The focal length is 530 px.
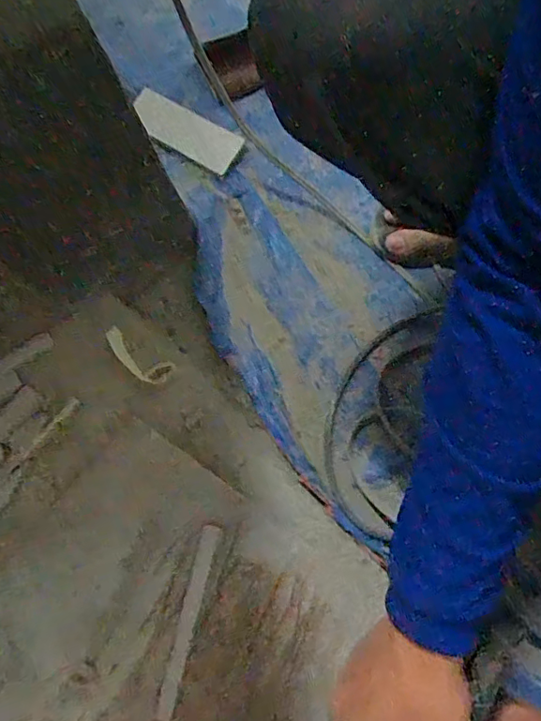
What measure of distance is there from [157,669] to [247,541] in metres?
0.12

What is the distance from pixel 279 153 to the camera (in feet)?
2.13

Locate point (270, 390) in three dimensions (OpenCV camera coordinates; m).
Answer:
(0.003, 0.032, 0.575)

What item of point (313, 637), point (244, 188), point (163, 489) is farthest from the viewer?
point (244, 188)

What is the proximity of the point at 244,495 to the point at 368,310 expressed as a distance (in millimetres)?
241

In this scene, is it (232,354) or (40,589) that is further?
(232,354)

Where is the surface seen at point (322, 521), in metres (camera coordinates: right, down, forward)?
(0.051, 0.149, 0.493)

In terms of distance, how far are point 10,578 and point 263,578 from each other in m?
0.22

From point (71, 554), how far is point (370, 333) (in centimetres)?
35.8

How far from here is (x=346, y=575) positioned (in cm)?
46.6

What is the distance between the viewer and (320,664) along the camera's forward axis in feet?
1.45

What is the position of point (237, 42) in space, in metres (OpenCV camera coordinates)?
(-0.036, -0.383, 0.636)

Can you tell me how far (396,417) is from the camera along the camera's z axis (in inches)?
22.09

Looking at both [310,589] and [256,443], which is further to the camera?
[256,443]

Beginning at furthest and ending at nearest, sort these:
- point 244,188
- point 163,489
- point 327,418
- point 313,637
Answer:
1. point 244,188
2. point 327,418
3. point 163,489
4. point 313,637

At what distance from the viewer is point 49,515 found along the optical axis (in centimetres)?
51.0

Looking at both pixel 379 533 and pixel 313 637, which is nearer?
pixel 313 637

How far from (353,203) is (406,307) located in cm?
14.4

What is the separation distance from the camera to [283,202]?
24.86 inches

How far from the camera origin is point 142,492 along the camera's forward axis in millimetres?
500

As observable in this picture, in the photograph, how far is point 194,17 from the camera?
2.277 ft

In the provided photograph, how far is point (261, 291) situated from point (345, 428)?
18.0 centimetres

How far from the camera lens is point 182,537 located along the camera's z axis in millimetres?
477
